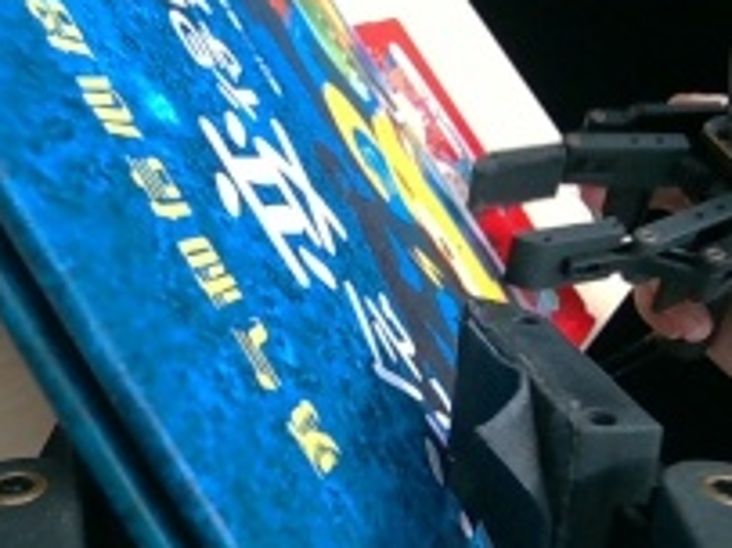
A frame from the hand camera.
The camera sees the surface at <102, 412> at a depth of 6 centimetres.
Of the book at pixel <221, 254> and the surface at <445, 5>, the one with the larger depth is the surface at <445, 5>.
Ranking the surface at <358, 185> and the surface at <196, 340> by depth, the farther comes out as the surface at <358, 185>.
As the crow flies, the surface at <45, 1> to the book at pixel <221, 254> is 3 centimetres.
